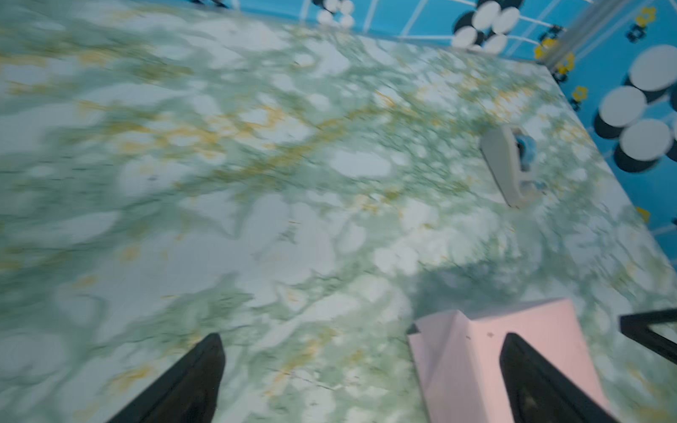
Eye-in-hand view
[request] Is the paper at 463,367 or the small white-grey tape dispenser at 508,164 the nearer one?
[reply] The paper
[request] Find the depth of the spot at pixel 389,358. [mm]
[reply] 291 millimetres
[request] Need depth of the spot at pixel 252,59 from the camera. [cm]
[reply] 38.7 centimetres
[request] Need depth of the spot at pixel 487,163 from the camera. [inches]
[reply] 17.1 inches
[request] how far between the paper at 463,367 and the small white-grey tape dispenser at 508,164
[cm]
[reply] 29.2 centimetres
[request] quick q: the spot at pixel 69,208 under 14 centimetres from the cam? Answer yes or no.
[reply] No
